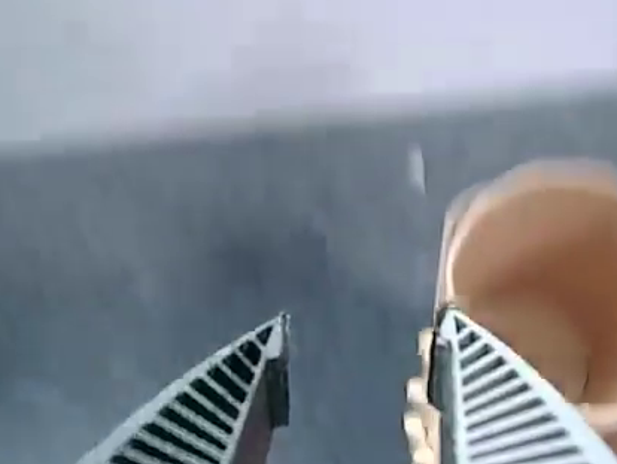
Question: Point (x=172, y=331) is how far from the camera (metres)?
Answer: Its depth is about 0.373 m.

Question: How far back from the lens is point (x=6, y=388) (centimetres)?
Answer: That's 36.7 cm.

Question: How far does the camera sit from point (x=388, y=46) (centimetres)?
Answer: The camera is 42.1 cm from point (x=388, y=46).

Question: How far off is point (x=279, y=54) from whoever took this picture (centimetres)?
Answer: Roughly 42.3 cm.

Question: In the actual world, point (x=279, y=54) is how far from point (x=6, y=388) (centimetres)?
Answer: ~24.9 cm

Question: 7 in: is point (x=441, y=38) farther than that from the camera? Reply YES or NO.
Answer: YES

